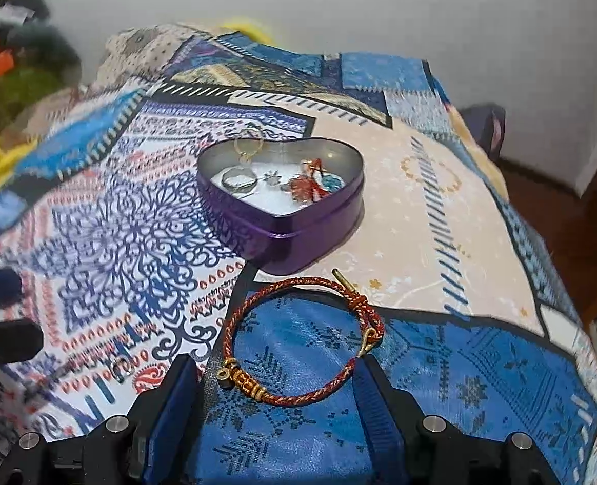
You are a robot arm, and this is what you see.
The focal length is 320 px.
Operator: What depth does the camera see the spot at [19, 295] at?
Robot: Its depth is about 10.5 centimeters.
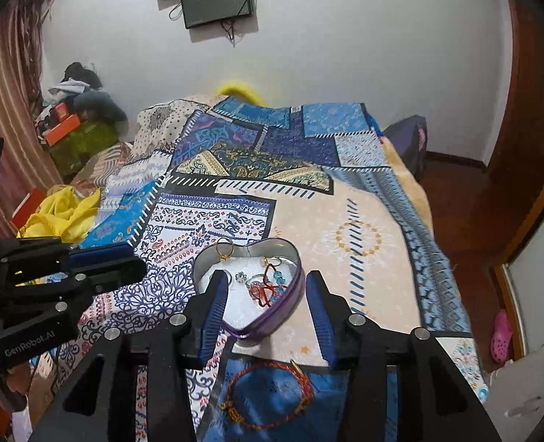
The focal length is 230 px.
Operator: What depth does the camera see the spot at [270, 317] at?
Robot: Its depth is about 16.2 centimeters.
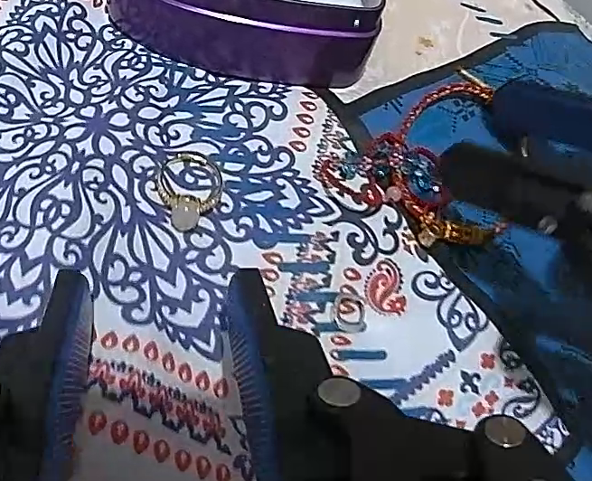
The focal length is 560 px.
Operator: What depth does the camera see the spot at [89, 188] at?
Robot: Its depth is about 14.4 centimeters.
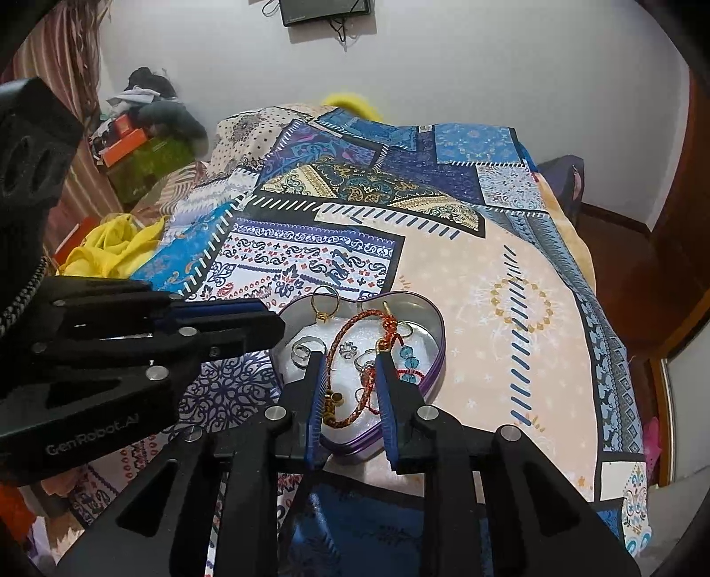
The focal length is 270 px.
Operator: What depth does the camera see the spot at [237, 250] at?
Robot: Its depth is about 24.8 centimeters.
